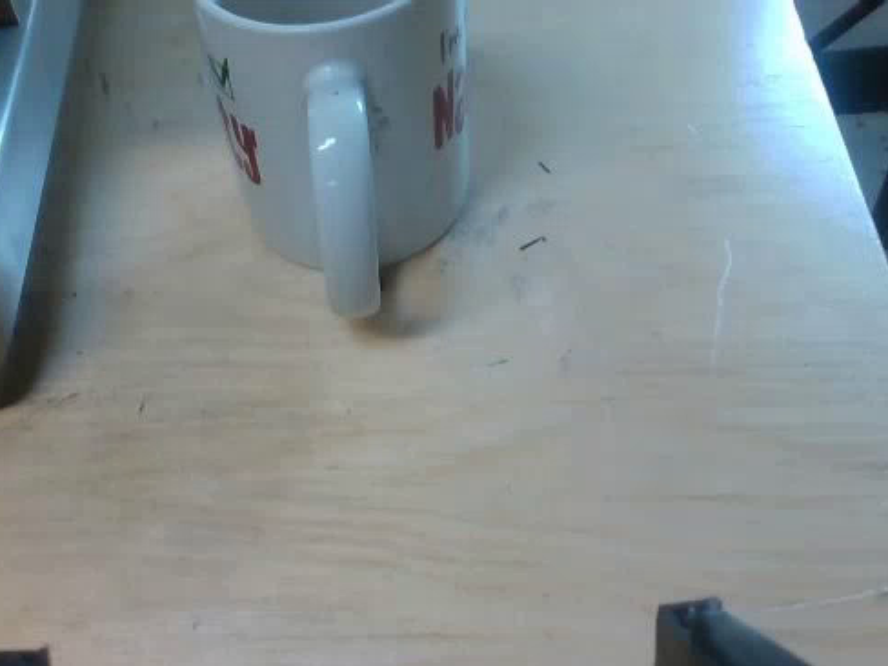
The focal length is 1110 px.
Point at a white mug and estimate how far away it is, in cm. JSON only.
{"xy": [339, 91], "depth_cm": 30.3}
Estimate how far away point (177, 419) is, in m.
0.35
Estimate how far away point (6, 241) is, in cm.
35.0
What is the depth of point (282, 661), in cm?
30.1
